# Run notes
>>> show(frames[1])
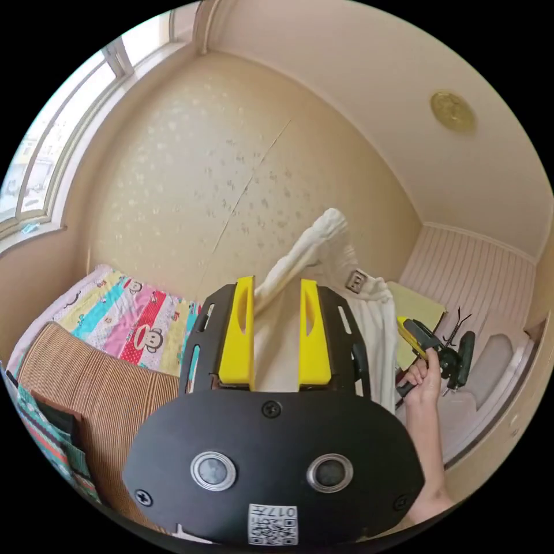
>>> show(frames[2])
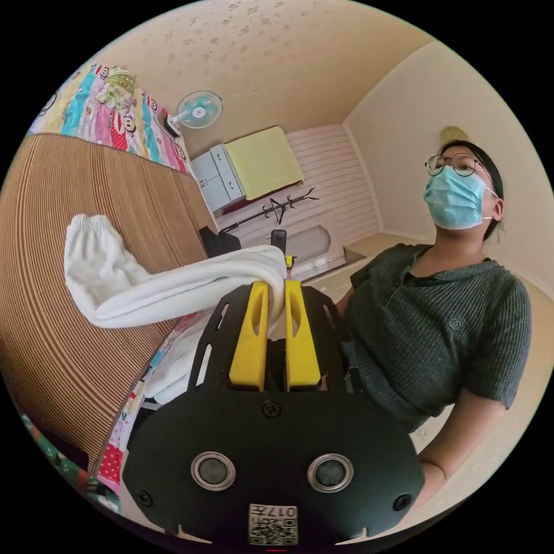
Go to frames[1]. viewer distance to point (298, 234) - 167 cm
